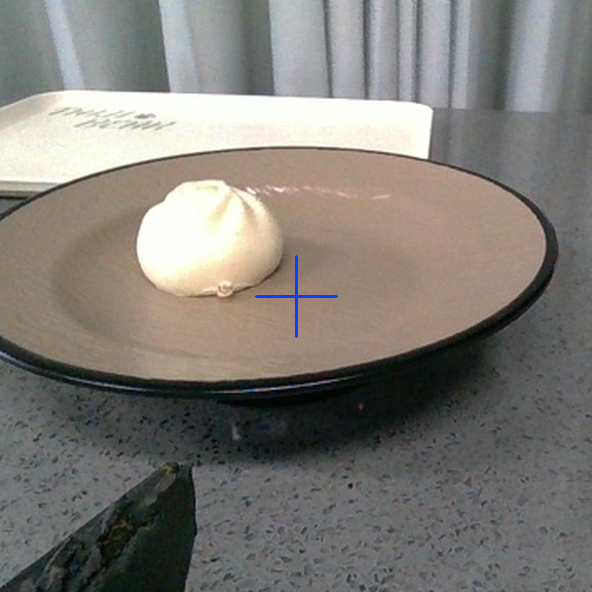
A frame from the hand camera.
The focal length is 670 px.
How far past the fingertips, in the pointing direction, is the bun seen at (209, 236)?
Close to 6 inches.

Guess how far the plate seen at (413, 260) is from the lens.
Its depth is about 11 inches.

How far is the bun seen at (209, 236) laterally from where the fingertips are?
About 3 inches to the left, I think.

